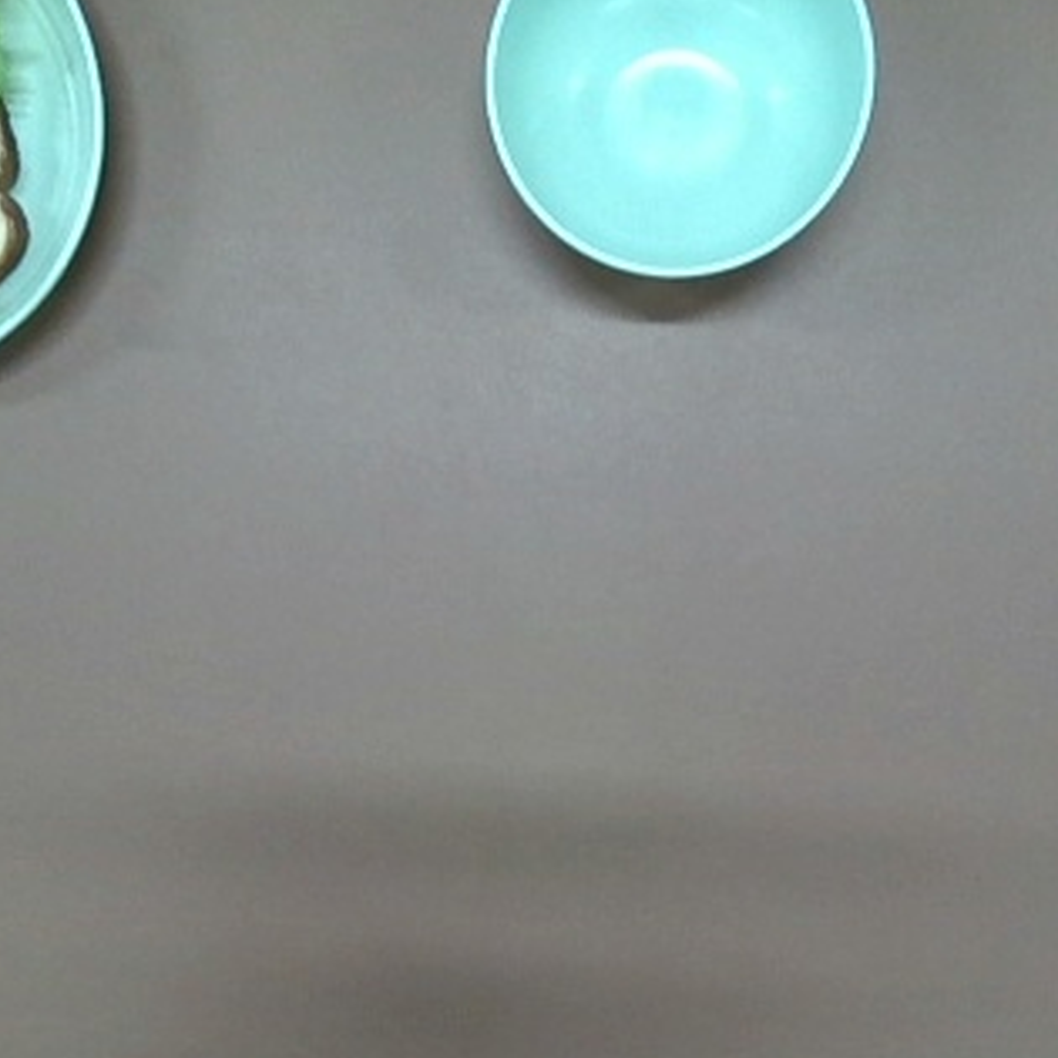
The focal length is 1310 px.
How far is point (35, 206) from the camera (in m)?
0.504
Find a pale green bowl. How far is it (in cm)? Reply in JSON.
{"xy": [683, 48], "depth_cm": 48.7}
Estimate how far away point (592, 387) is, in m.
0.521
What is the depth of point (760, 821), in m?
0.547
